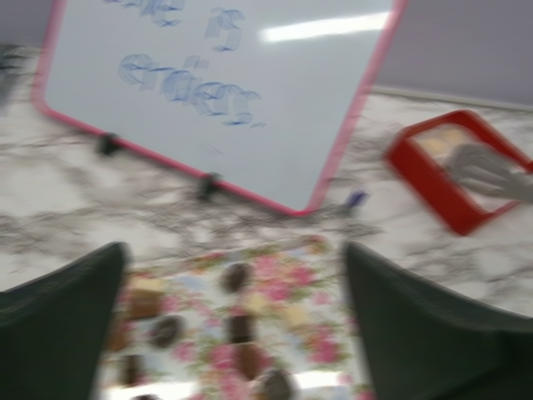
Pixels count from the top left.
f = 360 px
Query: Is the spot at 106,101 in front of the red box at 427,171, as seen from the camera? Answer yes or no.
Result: Yes
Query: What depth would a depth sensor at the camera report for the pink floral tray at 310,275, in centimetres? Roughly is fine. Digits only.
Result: 45
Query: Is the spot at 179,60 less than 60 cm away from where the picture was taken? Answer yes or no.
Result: Yes
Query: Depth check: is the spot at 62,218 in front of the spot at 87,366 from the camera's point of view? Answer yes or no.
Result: No
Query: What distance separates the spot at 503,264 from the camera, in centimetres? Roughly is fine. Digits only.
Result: 54
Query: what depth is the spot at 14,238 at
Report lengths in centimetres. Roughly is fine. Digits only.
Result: 40
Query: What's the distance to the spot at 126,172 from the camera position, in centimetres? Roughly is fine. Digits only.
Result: 49
